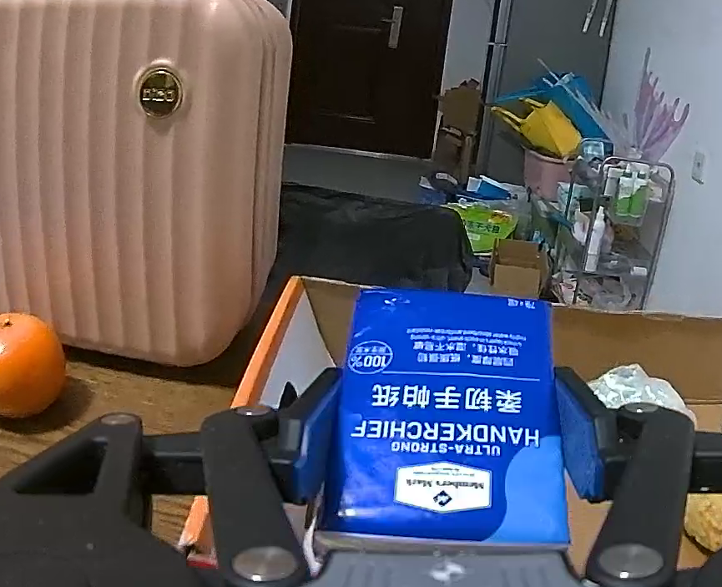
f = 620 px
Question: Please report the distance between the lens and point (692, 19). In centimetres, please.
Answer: Maybe 163 centimetres.

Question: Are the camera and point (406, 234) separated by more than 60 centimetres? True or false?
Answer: true

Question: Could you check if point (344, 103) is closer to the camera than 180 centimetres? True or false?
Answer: false

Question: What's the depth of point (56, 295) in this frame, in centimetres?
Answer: About 36 centimetres.

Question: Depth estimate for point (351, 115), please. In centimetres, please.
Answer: Its depth is about 455 centimetres.

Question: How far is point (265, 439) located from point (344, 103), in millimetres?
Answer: They're about 4638 millimetres apart.

